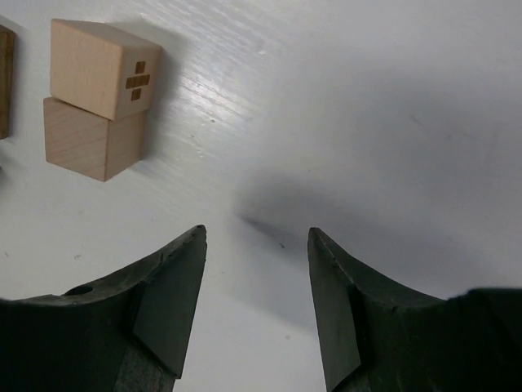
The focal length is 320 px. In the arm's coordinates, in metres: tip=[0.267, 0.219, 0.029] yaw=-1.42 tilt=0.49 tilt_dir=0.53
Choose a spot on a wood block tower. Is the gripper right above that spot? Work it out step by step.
Wood block tower: pixel (103, 67)
Going straight down, the gripper lands at: (265, 212)
Gap right in the picture ~ -0.057 m
Gap up in the picture ~ 0.073 m
Picture right, in the arm's axes = (cos(yaw), sin(yaw)) = (cos(-1.42), sin(-1.42)) = (0.150, -0.989)
Picture up, in the arm's axes = (-sin(yaw), cos(yaw)) = (0.989, 0.150)
Move = gap right * picture right + gap up * picture up = -0.057 * (0.150, -0.989) + 0.073 * (0.989, 0.150) = (0.064, 0.067) m
New position = tip + move = (0.267, 0.219) + (0.064, 0.067) = (0.331, 0.286) m
Distance to move = sqrt(0.064**2 + 0.067**2) = 0.093 m
Lined up (within 0.02 m)? 0.093 >= 0.02, so no
